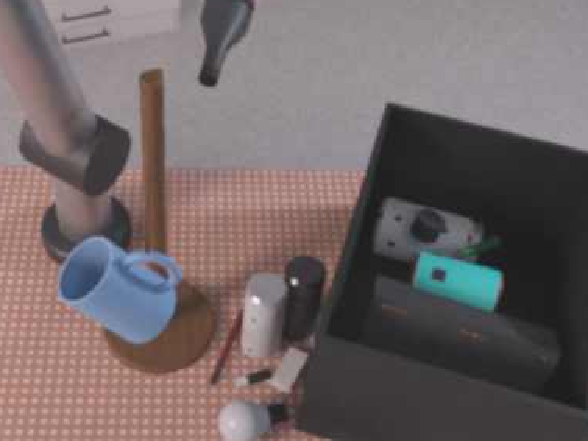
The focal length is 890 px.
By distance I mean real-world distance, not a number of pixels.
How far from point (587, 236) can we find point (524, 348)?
0.678 feet

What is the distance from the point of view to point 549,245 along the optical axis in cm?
133.7

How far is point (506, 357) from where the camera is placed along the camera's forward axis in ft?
3.45

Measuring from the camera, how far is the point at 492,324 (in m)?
1.06

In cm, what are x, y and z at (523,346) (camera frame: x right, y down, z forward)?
(26.3, 14.5, 104.3)

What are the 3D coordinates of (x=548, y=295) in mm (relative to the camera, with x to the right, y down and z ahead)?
(364, 107, 1303)

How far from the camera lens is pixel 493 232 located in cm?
134.8

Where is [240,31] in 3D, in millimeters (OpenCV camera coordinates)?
(-80, -284, 1326)

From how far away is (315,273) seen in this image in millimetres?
1133

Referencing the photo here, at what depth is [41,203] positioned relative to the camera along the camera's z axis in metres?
1.33

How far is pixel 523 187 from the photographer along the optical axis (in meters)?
1.26

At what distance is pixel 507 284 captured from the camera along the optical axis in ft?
4.33

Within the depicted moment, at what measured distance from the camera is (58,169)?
1.11 m
